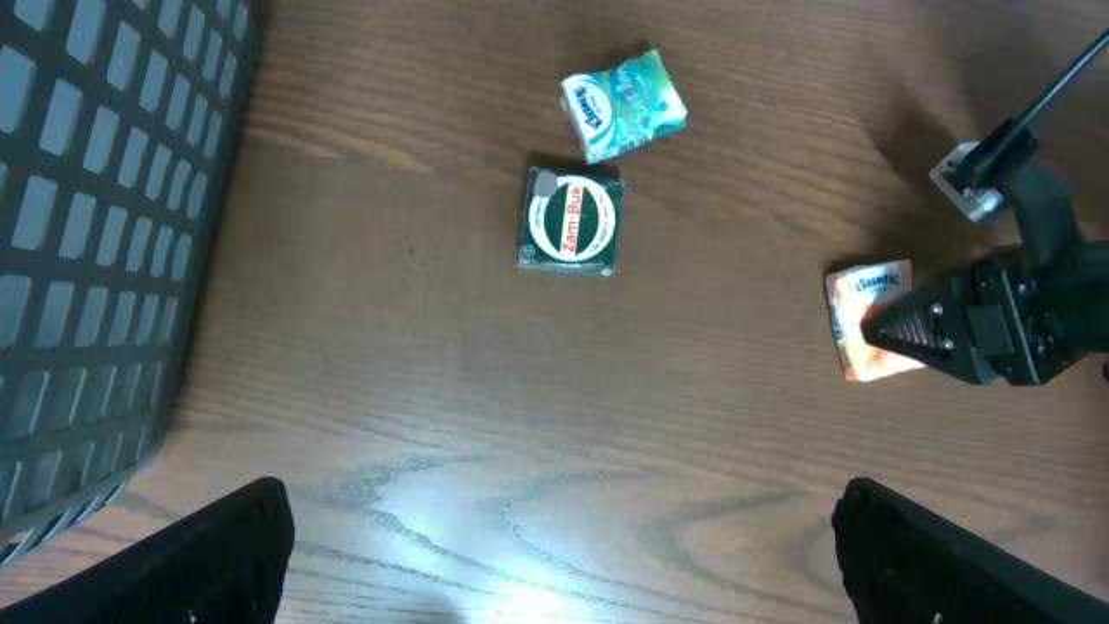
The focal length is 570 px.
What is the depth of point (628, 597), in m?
0.37
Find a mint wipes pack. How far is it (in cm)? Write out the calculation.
Position in the image: (621, 103)
Edge pixels: (574, 124), (673, 83)
Size in the image = sqrt((673 - 574)**2 + (124 - 83)**2) = 107 px
Physical size ~ 7.0 cm
Distance = focal length * physical size / size in the image = 570 * 7.0 / 107 = 37.3 cm
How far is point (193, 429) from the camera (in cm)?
35.4
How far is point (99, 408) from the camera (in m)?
0.26
